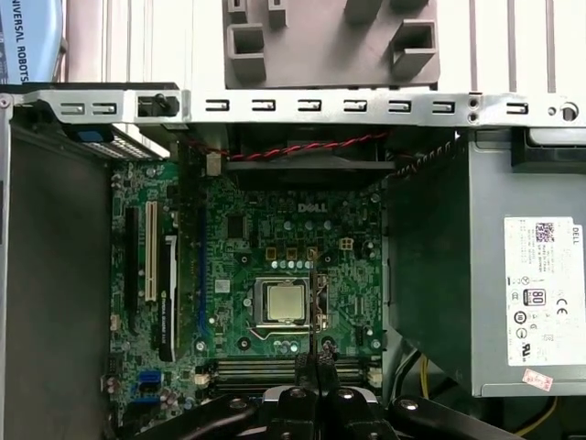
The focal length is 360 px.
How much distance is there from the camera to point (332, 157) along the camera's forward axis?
0.613ft

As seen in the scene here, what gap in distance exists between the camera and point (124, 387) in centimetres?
31.6

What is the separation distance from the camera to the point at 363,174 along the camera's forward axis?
0.209 meters

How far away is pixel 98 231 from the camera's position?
0.305 m

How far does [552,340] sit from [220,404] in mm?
178

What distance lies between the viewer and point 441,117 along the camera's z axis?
0.177 metres

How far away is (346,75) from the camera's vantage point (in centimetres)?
34.3

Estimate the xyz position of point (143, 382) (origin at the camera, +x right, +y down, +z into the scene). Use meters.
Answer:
(-0.131, 0.138, 0.313)

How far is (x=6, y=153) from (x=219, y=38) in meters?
0.234

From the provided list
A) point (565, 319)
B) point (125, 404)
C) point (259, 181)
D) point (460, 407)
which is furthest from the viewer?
point (460, 407)

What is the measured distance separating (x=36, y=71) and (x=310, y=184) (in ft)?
0.841

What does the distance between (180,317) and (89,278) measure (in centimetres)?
9.5

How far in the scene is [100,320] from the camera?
1.004ft

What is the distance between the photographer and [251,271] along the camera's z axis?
0.325 m

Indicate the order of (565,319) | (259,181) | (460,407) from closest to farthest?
(565,319)
(259,181)
(460,407)

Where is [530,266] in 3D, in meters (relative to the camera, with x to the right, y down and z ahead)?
(0.125, 0.022, 0.189)

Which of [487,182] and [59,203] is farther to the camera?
[59,203]

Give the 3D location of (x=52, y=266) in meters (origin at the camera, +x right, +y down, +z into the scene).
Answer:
(-0.163, 0.029, 0.244)

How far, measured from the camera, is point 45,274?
0.236 meters

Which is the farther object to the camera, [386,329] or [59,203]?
[386,329]

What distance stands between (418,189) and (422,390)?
0.561ft

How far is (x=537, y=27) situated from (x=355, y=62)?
18.6 centimetres

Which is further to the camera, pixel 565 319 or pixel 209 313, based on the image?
pixel 209 313
